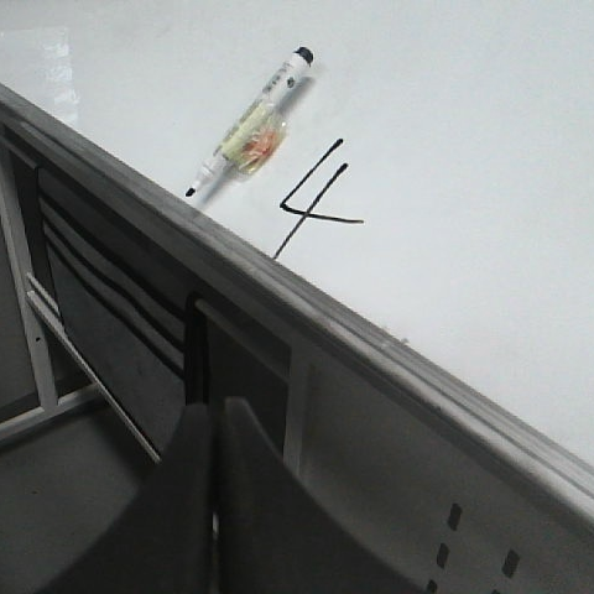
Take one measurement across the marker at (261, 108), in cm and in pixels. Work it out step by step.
Actual size ≈ 13.6 cm
Endpoints: (188, 196), (310, 51)
Apparent size = √((310 − 188)² + (196 − 51)²) = 189 px
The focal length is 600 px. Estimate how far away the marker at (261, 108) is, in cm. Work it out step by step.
Depth = focal length × actual size ÷ apparent size = 600 × 13.6 ÷ 189 = 43.2 cm
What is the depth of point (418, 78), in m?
0.384
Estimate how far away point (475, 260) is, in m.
0.317
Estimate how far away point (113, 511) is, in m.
1.285
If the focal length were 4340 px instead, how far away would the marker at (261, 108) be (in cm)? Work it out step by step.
Depth = focal length × actual size ÷ apparent size = 4340 × 13.6 ÷ 189 = 312.3 cm
